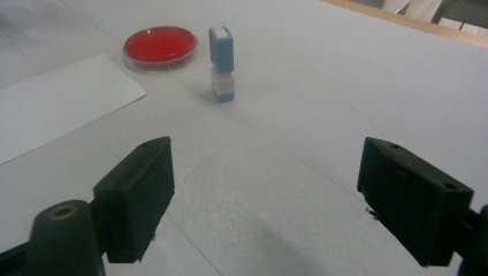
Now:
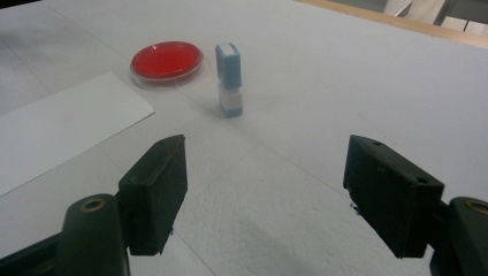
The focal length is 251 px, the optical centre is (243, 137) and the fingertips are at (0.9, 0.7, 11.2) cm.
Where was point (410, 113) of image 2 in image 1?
[400, 104]
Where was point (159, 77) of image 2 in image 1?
[152, 60]
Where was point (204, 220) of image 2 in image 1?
[191, 199]
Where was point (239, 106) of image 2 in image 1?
[232, 91]
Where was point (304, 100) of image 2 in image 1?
[297, 88]
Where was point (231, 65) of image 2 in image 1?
[223, 48]
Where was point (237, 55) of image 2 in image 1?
[230, 38]
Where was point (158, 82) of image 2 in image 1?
[150, 65]
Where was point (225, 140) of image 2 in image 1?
[215, 124]
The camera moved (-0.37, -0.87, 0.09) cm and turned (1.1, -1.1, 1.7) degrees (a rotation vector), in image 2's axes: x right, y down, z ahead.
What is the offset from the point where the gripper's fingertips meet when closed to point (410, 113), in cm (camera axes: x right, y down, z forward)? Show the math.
Match in image 1: (400, 104)
Lens distortion: small
Without the rotation = (400, 104) rotated by (-1.1, 1.1, -1.7) degrees = (405, 104)
Shift in y = 104 - 113 = -9 px, too small to triangulate
Depth by eye ~ 22.7 cm
Right of the camera = (x - centre x) * depth / focal length = (410 - 243) * 22.7 / 251 = 15.1 cm
Down from the camera = (y - centre y) * depth / focal length = (113 - 137) * 22.7 / 251 = -2.2 cm
From the fingertips = (right, down, depth) - fingertips = (15.1, -2.2, 22.7) - (0.9, 0.7, 11.2) = (14.2, -2.9, 11.5) cm
Between the fingers? no
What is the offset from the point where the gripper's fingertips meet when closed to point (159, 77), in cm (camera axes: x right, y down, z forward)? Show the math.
Match in image 1: (152, 60)
Lens distortion: small
Without the rotation = (152, 60) rotated by (-1.1, 1.1, -1.7) degrees = (156, 68)
Shift in y = 68 - 77 = -9 px, too small to triangulate
Depth by eye ~ 25.2 cm
Right of the camera = (x - centre x) * depth / focal length = (159 - 243) * 25.2 / 251 = -8.4 cm
Down from the camera = (y - centre y) * depth / focal length = (77 - 137) * 25.2 / 251 = -6.0 cm
From the fingertips = (right, down, depth) - fingertips = (-8.4, -6.0, 25.2) - (0.9, 0.7, 11.2) = (-9.3, -6.7, 14.0) cm
Between the fingers? no
